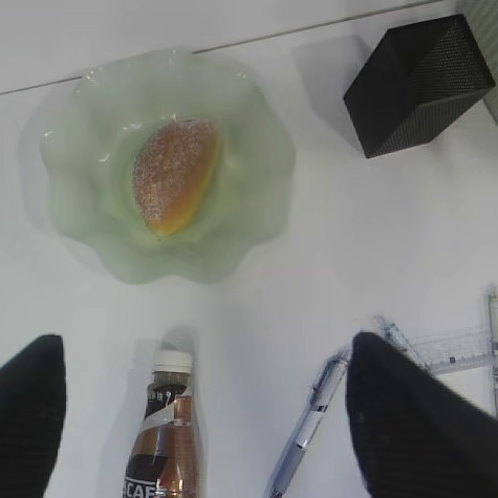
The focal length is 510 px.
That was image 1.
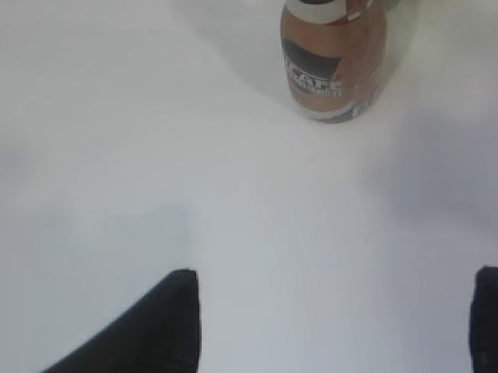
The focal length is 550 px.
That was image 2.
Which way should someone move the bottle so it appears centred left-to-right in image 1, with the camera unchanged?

right

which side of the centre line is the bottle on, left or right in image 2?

right

